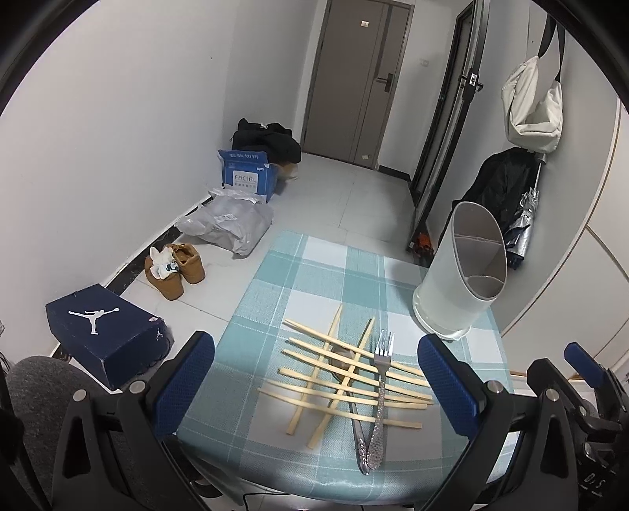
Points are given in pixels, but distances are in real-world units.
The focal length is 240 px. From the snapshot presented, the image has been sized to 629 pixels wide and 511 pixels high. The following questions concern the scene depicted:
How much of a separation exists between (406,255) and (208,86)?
1.335 metres

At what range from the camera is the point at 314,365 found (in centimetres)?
26.2

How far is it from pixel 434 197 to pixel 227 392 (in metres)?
1.133

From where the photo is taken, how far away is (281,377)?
24.7cm

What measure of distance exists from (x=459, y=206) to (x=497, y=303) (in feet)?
1.584

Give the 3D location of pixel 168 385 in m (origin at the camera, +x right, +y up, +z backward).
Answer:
(-0.049, -0.040, -0.064)

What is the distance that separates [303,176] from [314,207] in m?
0.530

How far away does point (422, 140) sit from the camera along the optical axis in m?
2.045

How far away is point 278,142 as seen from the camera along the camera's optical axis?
1155 mm

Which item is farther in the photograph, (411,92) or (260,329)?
(411,92)

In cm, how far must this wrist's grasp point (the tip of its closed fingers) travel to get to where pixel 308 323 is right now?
18.1

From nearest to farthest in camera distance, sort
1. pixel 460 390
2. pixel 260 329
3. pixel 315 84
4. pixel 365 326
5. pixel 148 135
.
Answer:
1. pixel 460 390
2. pixel 260 329
3. pixel 365 326
4. pixel 148 135
5. pixel 315 84

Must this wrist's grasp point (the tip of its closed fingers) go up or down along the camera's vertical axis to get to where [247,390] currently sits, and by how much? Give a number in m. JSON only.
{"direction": "down", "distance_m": 0.095}

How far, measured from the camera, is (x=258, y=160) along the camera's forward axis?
3.860ft

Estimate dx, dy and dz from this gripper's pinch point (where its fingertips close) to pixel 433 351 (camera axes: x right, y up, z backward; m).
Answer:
(0.051, 0.000, 0.041)

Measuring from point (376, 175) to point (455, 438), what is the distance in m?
2.399

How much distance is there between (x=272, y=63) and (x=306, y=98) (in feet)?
2.792

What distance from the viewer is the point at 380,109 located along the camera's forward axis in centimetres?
198.1

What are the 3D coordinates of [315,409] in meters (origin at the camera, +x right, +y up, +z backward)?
(0.002, -0.146, -0.222)

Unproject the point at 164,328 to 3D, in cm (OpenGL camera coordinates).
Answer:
(-42.1, -17.1, -57.8)

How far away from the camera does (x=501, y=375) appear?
0.884 ft

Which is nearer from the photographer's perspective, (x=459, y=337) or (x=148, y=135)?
(x=459, y=337)

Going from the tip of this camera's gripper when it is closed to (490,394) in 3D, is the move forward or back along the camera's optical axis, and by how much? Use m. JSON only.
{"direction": "back", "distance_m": 0.074}

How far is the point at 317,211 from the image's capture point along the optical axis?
1.437m

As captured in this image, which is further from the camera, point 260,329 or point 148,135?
point 148,135

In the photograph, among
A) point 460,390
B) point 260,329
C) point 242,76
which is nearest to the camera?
point 460,390

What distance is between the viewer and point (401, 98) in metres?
1.841
